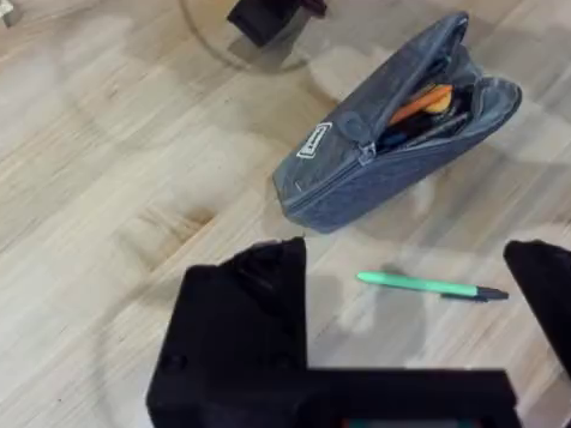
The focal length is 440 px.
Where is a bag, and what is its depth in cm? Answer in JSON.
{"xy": [360, 160], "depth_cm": 32.2}
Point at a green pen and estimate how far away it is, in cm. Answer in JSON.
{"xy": [456, 290], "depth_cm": 40.3}
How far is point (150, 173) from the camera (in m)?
0.39
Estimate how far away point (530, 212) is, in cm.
44.2
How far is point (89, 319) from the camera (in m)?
0.35
